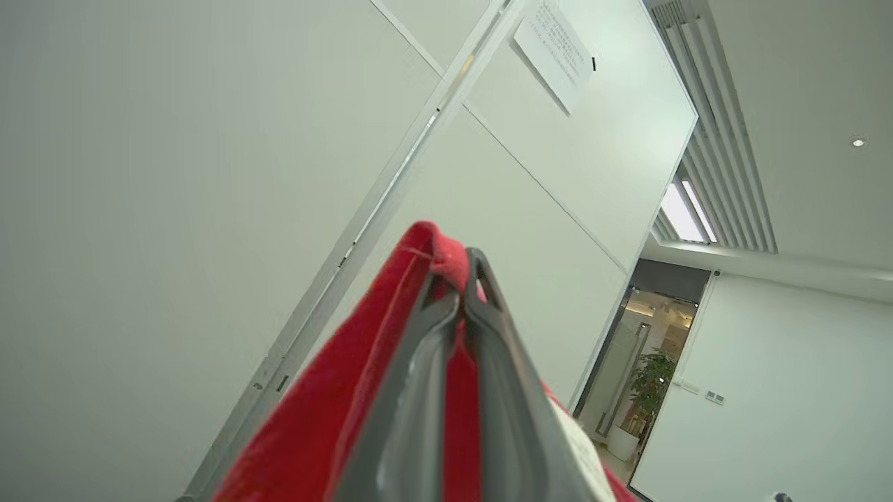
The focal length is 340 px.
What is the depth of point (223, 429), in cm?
64.9
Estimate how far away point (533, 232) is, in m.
1.03
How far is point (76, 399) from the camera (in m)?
0.51
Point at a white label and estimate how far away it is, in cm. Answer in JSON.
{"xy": [553, 47], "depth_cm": 86.0}
